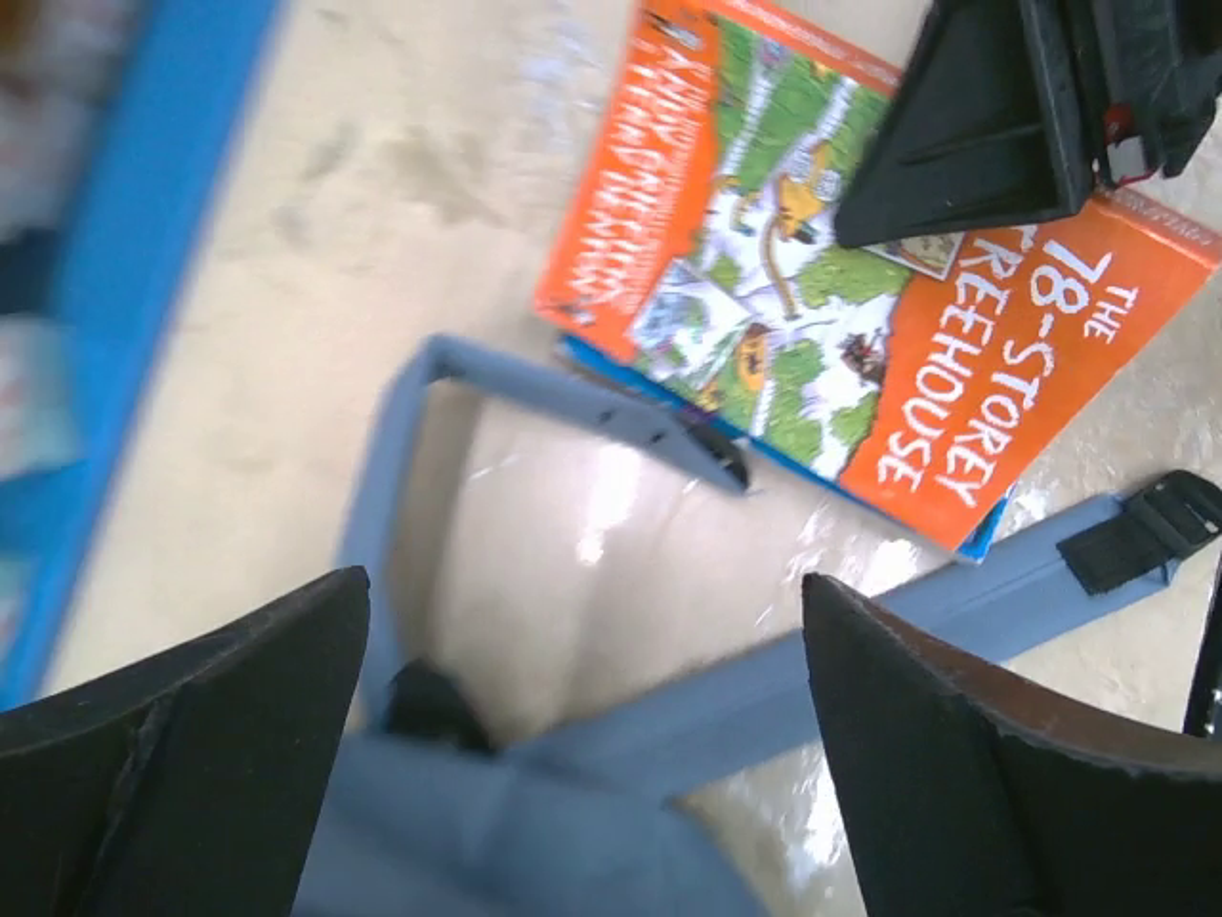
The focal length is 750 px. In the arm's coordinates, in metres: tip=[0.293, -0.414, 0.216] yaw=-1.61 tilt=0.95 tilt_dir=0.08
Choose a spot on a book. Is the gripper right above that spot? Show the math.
Book: at (905, 371)
Spot straight below the gripper: (667, 561)
Error right in the image ≈ 0.091 m
Error up in the image ≈ 0.071 m
Image right, in the arm's axes = (cos(yaw), sin(yaw)) = (cos(-1.61), sin(-1.61)) = (-0.039, -0.999)
Image up, in the arm's axes = (-sin(yaw), cos(yaw)) = (0.999, -0.039)
Move = error right × image right + error up × image up = 0.091 × (-0.039, -0.999) + 0.071 × (0.999, -0.039) = (0.067, -0.094) m
New position = tip + move = (0.293, -0.414) + (0.067, -0.094) = (0.360, -0.508) m
Length of the move = √(0.067² + (-0.094)²) = 0.115 m
Lined up (within 0.02 m)? 0.115 ≥ 0.02, so no
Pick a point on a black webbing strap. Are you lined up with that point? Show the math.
Black webbing strap: at (1169, 520)
Spot straight below the gripper: (667, 561)
Error right in the image ≈ 0.211 m
Error up in the image ≈ 0.019 m
Image right, in the arm's axes = (cos(yaw), sin(yaw)) = (cos(-1.61), sin(-1.61)) = (-0.039, -0.999)
Image up, in the arm's axes = (-sin(yaw), cos(yaw)) = (0.999, -0.039)
Move = error right × image right + error up × image up = 0.211 × (-0.039, -0.999) + 0.019 × (0.999, -0.039) = (0.011, -0.212) m
New position = tip + move = (0.293, -0.414) + (0.011, -0.212) = (0.304, -0.626) m
Length of the move = √(0.011² + (-0.212)²) = 0.212 m
Lined up (within 0.02 m)? 0.212 ≥ 0.02, so no
